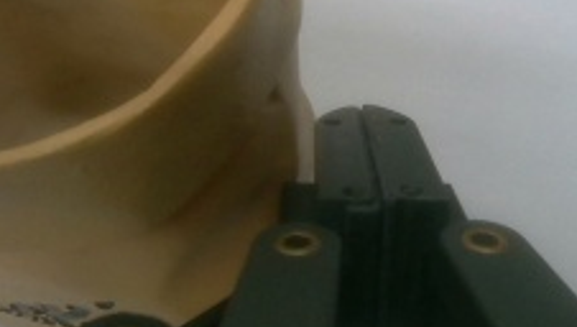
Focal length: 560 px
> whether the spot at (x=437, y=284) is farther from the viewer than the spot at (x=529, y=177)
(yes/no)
No.
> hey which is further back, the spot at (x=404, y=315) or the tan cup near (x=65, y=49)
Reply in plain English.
For the spot at (x=404, y=315) versus the tan cup near (x=65, y=49), the deeper object is the tan cup near (x=65, y=49).
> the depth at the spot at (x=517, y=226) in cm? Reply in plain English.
The photo places the spot at (x=517, y=226) at a depth of 12.2 cm.
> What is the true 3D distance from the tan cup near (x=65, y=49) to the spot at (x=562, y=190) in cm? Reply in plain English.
The Euclidean distance from the tan cup near (x=65, y=49) to the spot at (x=562, y=190) measures 11.8 cm.
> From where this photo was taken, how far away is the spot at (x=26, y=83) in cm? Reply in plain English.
In camera coordinates, the spot at (x=26, y=83) has a depth of 12.2 cm.
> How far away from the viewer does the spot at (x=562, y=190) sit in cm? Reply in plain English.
The photo places the spot at (x=562, y=190) at a depth of 12.5 cm.
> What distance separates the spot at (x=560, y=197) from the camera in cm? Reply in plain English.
Looking through the camera, the spot at (x=560, y=197) is about 12.4 cm away.
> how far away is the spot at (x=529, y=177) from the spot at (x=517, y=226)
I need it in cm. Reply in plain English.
The spot at (x=517, y=226) and the spot at (x=529, y=177) sit about 1.3 cm from each other.
